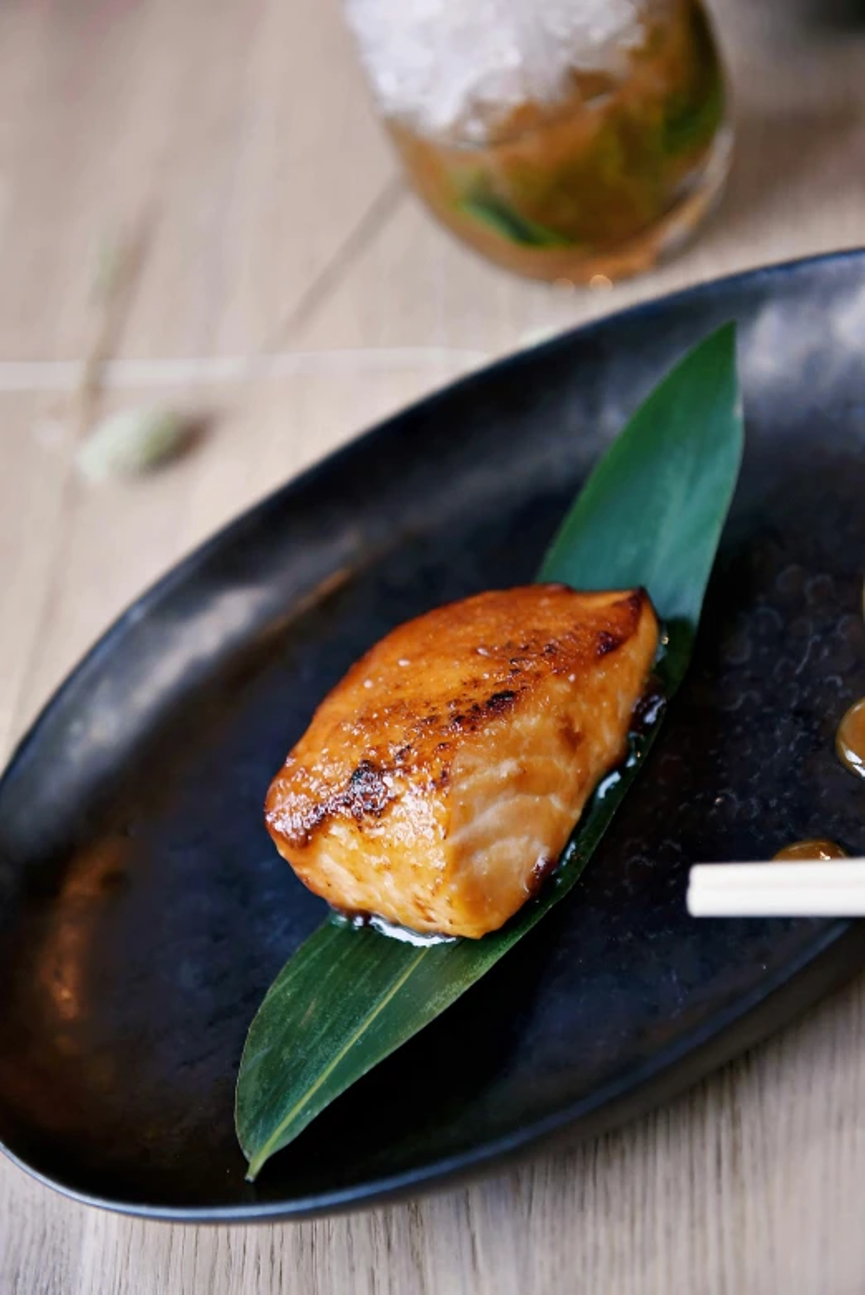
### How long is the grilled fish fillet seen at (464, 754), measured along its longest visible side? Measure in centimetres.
9 centimeters

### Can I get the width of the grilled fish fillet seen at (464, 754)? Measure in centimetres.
5 centimeters

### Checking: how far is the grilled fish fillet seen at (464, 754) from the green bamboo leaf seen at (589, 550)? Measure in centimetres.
8 centimeters

